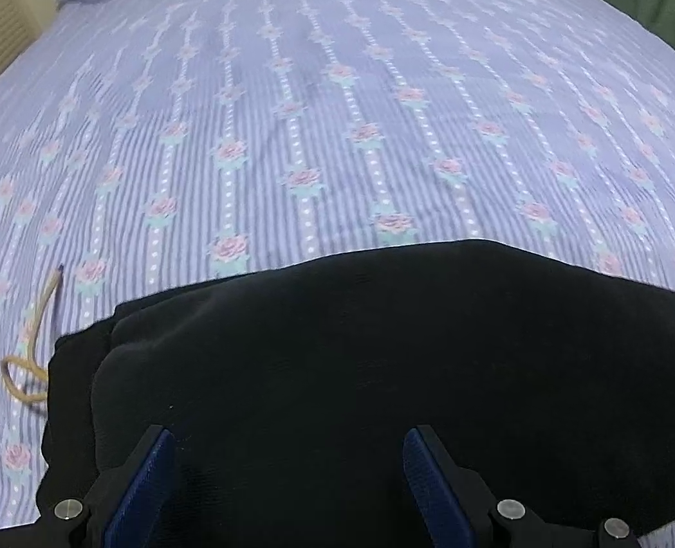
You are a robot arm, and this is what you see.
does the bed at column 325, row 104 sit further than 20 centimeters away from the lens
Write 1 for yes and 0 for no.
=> 1
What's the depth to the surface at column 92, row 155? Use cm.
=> It's 30.0 centimeters away.
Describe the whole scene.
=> A black cloth item is spread across the lower part of the view, with two dark gripper fingers with blue pads in front of it. Beneath it is a pale purple-blue sheet with stripes and pink flowers, and a thin tan cord-like loop sticks out at the left.
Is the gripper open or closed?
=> It is open.
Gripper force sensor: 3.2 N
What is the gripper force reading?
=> The gripper force reading is 3.2 N.
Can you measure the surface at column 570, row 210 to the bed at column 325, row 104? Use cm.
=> Looks like 20.6 centimeters.
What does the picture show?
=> A black piece of fabric lies on a light purple-blue striped, floral surface that looks like a bed, with gripper fingers at the bottom edge.
